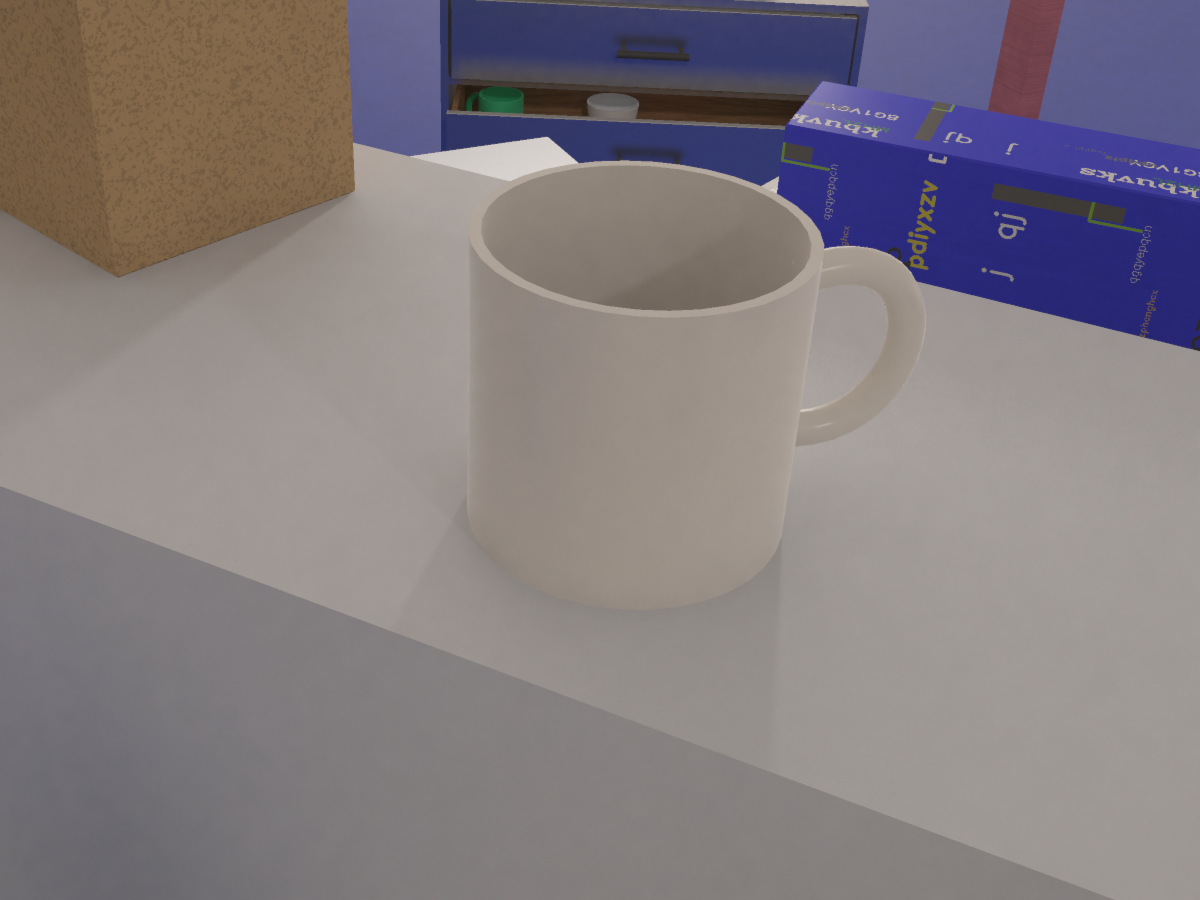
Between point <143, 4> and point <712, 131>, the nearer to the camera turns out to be point <143, 4>.
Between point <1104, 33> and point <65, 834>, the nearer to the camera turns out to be point <65, 834>.
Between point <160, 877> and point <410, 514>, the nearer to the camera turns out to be point <410, 514>.
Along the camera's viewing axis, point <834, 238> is 58.7 centimeters out.
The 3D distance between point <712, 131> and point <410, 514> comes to 176.5 centimeters.
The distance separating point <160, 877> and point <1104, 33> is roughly 428.5 centimeters.
